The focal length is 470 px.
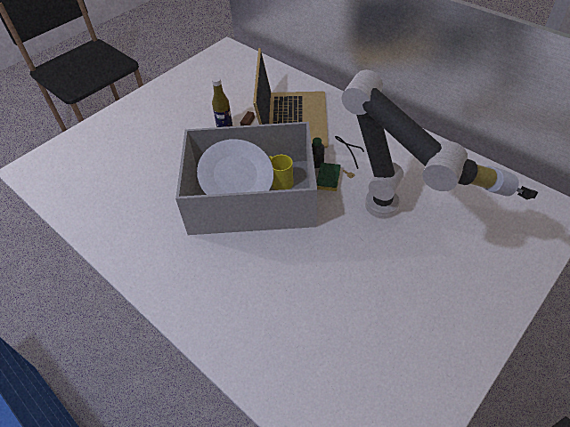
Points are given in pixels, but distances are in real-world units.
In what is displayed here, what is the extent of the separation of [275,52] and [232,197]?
1.040 metres

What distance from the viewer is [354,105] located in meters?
1.213

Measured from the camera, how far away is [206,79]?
198.7cm

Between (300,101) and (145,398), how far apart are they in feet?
4.275

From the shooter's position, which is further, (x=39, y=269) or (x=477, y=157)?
(x=39, y=269)

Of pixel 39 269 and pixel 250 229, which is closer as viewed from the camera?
pixel 250 229

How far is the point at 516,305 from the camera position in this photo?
4.142 ft

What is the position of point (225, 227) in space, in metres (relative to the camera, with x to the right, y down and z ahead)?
(-0.181, 0.042, 1.440)

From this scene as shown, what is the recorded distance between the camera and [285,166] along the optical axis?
1567 millimetres

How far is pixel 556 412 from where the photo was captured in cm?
173.6

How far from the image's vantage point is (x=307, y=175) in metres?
1.599

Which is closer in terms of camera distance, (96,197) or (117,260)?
(117,260)

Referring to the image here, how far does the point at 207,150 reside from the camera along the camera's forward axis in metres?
1.482

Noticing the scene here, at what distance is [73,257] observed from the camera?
2276mm

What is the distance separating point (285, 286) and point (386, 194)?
40.1 cm

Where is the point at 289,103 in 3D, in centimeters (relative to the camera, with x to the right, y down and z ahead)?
(1.9, -42.8, 183.8)

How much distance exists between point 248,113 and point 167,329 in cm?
88.6

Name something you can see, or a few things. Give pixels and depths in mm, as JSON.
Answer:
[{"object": "plate", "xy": [234, 168], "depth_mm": 1487}, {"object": "laptop", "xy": [289, 105], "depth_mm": 1831}, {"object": "bottle", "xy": [221, 105], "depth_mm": 1638}]
